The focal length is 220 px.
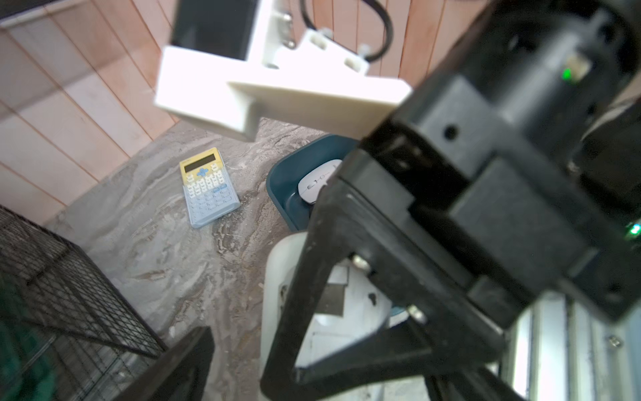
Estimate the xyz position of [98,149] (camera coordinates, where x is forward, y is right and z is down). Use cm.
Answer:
(46.2, -44.5, -10.6)

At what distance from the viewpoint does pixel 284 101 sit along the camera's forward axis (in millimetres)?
74

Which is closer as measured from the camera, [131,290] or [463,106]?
[463,106]

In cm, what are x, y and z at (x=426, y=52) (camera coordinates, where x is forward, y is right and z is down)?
(52.4, 26.0, -33.2)

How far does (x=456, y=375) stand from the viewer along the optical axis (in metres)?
0.07

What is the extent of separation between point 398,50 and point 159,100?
62.2cm

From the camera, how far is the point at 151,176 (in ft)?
1.48

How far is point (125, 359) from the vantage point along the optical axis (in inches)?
10.41

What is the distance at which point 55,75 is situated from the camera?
15.29 inches

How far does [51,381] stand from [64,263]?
0.25 m

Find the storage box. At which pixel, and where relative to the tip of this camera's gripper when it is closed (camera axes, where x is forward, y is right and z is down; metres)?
(287, 169), offset (0.252, -0.042, -0.101)

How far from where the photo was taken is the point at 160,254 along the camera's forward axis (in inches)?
13.55

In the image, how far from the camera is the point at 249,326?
0.27 meters

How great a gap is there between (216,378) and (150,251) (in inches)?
8.37

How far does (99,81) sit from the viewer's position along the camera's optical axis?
1.431 ft

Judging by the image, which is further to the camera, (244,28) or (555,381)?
(555,381)

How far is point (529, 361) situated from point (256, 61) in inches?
13.44

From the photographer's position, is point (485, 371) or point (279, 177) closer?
point (485, 371)
